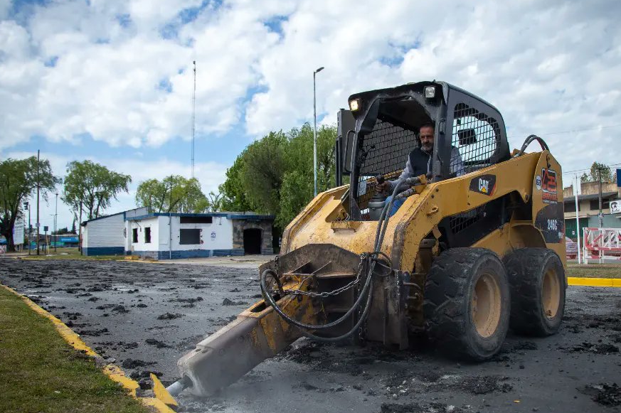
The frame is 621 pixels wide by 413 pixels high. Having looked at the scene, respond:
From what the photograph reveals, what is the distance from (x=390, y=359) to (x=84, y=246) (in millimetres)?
51348

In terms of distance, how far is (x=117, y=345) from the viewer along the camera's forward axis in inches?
232

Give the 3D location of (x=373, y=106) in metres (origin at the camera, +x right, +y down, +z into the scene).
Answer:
(0.71, -1.11, 5.55)

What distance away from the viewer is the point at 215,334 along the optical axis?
3943 millimetres

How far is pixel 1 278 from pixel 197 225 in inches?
788

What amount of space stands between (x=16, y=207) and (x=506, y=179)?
75.7 meters

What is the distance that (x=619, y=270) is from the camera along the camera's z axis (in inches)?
510

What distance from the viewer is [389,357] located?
4.93 meters

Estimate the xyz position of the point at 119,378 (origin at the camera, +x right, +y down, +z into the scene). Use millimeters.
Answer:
(-1544, 1391, 4155)

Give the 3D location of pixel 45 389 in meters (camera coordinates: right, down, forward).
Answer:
(-1.88, 1.30, 3.68)

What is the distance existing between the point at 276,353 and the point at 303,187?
29556 mm

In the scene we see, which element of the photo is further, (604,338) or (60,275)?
(60,275)

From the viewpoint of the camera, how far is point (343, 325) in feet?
14.9

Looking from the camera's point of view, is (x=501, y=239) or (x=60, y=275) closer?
(x=501, y=239)

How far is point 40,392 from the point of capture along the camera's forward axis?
3.63 meters

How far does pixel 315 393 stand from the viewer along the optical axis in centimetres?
399

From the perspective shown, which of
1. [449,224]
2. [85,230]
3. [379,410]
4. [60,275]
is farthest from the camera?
[85,230]

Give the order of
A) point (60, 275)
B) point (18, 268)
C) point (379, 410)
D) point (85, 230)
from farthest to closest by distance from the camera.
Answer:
point (85, 230) → point (18, 268) → point (60, 275) → point (379, 410)

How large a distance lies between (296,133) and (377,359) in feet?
119

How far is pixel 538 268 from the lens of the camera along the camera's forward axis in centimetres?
553

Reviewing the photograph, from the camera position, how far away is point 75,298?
10.8m

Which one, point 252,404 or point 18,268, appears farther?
point 18,268

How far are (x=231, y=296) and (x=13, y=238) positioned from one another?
72085 mm
